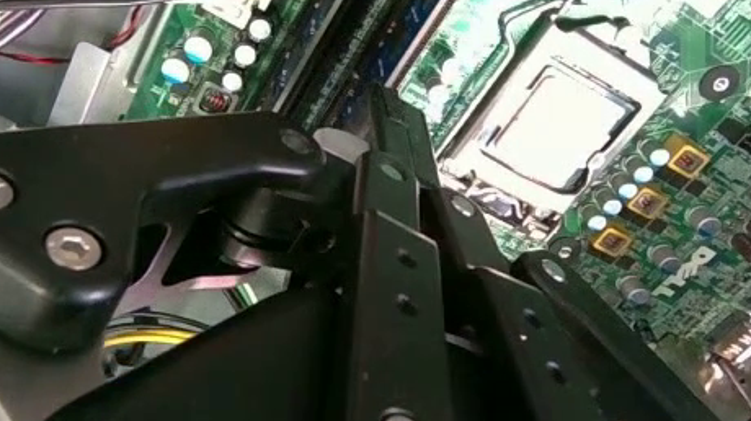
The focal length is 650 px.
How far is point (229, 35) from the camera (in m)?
0.18
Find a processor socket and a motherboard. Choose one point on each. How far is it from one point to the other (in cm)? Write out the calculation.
Processor socket: pixel (570, 100), depth ≈ 19.5 cm
Motherboard: pixel (613, 18), depth ≈ 18.6 cm
Offset in the image plane ≈ 2.4 cm
Depth offset = 19.5 − 18.6 = 0.9 cm
Straight-line distance = √(offset in the image plane² + depth offset²) = √(2.4² + 0.9²) = 2.6 cm
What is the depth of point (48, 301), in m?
0.07
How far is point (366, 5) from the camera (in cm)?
18.0
